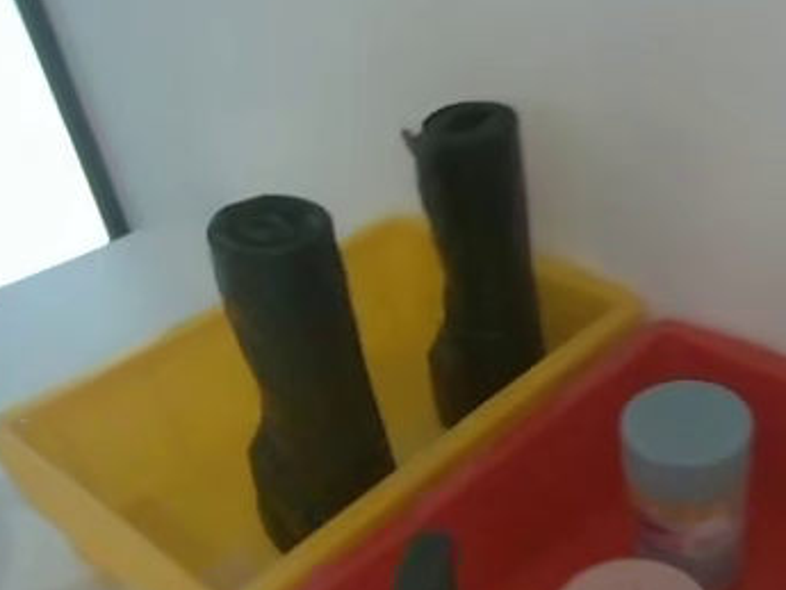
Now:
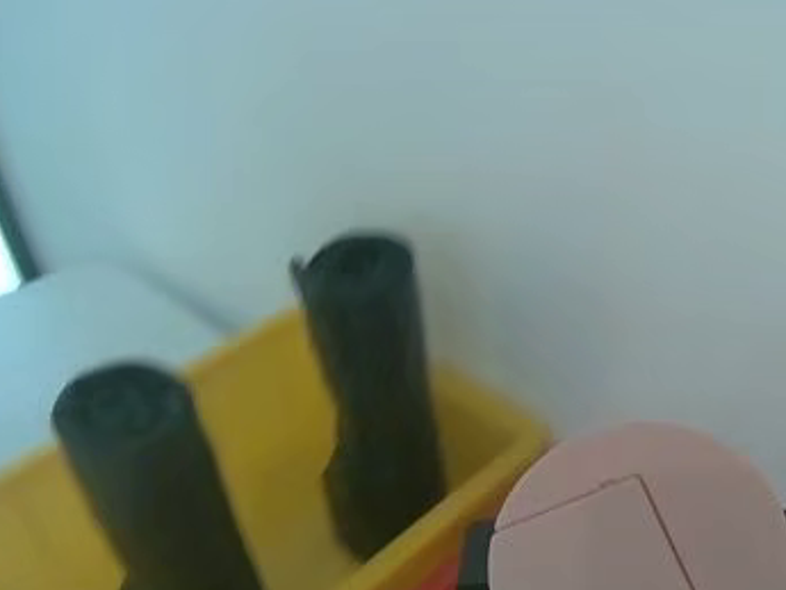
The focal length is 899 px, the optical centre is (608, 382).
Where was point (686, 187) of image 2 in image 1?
[783, 18]
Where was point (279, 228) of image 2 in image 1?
[372, 139]
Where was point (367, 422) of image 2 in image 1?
[476, 279]
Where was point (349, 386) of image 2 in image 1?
[460, 240]
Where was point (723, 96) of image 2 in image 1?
out of view
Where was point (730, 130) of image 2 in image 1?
out of view
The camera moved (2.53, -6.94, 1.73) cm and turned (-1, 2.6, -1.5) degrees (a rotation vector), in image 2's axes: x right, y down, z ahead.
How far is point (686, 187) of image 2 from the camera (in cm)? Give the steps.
Match in image 1: (783, 18)
Lens distortion: small
Without the rotation = (783, 18) rotated by (1, -2.6, 1.5) degrees = (752, 7)
Parallax in y = 7 - 187 = -180 px
Pixels from centre = 7 - 382 = -375 px
Depth = (focal length × move down - pixels from centre × move ahead) / parallax = (899 × (-6.94) - (-375) × 1.73) / (-180) = (-6239.06 - (-648.75)) / (-180) = -5590.31 / (-180) = 31.1 cm
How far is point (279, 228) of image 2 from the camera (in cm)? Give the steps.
Match in image 1: (372, 139)
Lens distortion: small
Without the rotation = (372, 139) rotated by (1, -2.6, 1.5) degrees = (333, 112)
Parallax in y = 112 - 228 = -116 px
Pixels from centre = 112 - 382 = -270 px
Depth = (focal length × move down - pixels from centre × move ahead) / parallax = (899 × (-6.94) - (-270) × 1.73) / (-116) = (-6239.06 - (-467.1)) / (-116) = -5771.96 / (-116) = 49.8 cm
